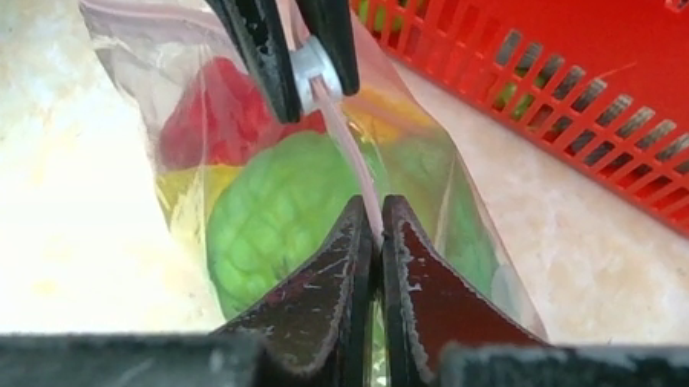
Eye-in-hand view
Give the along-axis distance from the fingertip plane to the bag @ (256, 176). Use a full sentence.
The gripper's remaining advance to be level with the bag is 2.6 centimeters.
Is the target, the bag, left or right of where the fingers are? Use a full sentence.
For alignment with the bag, the direction of travel is left.
